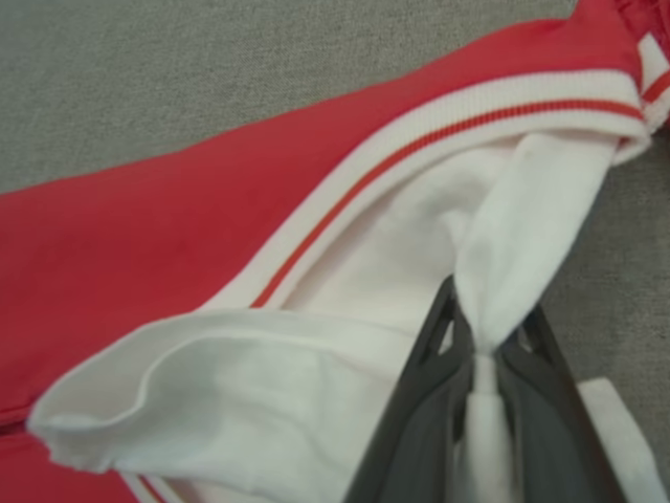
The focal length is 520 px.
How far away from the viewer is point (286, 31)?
0.675ft

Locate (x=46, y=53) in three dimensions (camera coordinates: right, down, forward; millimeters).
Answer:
(-130, -91, 272)

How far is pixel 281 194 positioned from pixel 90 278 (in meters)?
0.070

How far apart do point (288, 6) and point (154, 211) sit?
9.6 cm

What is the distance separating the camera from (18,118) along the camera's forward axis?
25.9cm

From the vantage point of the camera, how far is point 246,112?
0.197 meters

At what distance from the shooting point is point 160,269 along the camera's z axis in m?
0.180

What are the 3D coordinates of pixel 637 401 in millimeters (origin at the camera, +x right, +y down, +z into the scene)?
(70, 36, 110)

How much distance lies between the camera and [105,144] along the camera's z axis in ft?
0.736

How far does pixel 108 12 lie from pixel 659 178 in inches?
9.90

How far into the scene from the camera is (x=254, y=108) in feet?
0.645

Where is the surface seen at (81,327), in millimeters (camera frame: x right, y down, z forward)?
(-77, 24, 185)

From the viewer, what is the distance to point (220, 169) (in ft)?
0.592

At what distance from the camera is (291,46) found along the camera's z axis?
7.92 inches

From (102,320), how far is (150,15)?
14.1 cm

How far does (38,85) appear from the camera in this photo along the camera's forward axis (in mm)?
264
